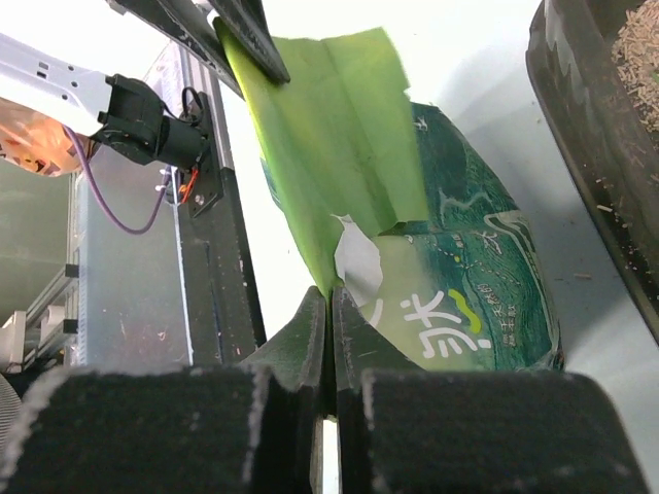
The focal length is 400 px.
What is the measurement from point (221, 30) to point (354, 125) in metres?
0.077

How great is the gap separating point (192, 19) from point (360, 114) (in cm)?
9.0

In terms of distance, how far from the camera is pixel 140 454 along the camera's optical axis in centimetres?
3.0

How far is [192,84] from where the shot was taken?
0.653 m

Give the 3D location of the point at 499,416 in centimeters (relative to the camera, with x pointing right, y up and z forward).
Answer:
(1.3, -1.3, 3.1)

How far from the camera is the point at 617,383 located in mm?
231

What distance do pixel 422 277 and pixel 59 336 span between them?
0.879 metres

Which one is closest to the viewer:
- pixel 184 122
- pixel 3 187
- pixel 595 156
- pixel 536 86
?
pixel 595 156

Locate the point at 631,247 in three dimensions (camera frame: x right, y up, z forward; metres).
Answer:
(0.138, 0.001, 0.185)

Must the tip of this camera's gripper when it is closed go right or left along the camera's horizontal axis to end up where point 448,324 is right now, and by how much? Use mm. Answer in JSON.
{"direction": "right", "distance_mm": 47}

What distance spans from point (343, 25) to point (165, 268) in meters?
0.413

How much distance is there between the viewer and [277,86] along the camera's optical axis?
7.56 inches

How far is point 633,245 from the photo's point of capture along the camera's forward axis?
0.184 metres

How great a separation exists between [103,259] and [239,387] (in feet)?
2.828

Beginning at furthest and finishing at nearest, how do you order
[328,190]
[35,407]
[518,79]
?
1. [518,79]
2. [328,190]
3. [35,407]

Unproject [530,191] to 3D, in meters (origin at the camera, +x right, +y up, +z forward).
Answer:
(0.139, 0.040, 0.282)

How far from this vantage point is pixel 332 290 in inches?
5.43

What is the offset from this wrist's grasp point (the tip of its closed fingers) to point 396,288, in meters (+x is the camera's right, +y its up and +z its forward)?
(0.027, 0.000, 0.018)

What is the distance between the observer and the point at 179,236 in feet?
1.934

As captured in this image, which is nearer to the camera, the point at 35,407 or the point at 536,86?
the point at 35,407

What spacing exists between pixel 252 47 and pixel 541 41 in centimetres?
16.7

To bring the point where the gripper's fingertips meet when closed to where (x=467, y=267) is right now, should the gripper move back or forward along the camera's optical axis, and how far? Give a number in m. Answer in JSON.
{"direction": "forward", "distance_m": 0.031}

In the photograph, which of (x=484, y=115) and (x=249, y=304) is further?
(x=249, y=304)

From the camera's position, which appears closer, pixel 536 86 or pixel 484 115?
pixel 536 86

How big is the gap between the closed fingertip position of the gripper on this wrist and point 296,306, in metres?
0.270

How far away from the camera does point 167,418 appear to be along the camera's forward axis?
31 mm

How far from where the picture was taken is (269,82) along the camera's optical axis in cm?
19.0
